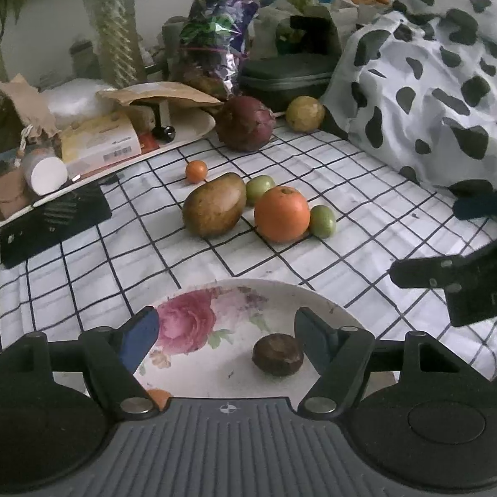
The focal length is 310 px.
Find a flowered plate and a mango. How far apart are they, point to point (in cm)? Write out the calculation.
Flowered plate: at (284, 298), depth ≈ 22.5 cm
Mango: at (215, 210), depth ≈ 28.5 cm
Offset across the image ≈ 8.8 cm
Depth offset = 28.5 - 22.5 = 6.0 cm
Distance = sqrt(offset across the image^2 + depth offset^2) = sqrt(8.8^2 + 6.0^2) = 10.7 cm
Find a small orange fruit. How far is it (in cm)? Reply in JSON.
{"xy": [196, 171], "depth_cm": 35.9}
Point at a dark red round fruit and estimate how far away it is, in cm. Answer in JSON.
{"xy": [245, 124], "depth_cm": 36.6}
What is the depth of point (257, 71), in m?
0.445
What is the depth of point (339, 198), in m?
0.334
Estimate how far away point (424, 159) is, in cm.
35.5
